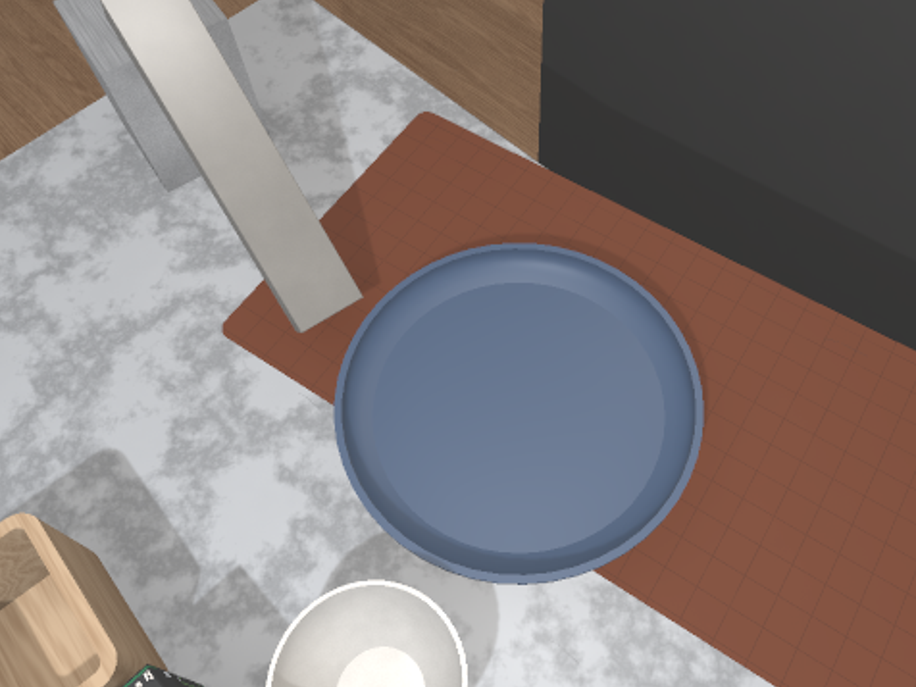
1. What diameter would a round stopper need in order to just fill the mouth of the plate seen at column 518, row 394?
around 215 mm
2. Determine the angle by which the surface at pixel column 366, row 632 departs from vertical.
around 35 degrees
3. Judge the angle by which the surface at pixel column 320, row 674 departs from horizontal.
around 56 degrees
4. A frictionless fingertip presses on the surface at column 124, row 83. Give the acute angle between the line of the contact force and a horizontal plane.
around 0 degrees
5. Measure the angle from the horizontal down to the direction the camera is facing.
around 62 degrees
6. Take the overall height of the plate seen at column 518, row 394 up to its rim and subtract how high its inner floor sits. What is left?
around 17 mm
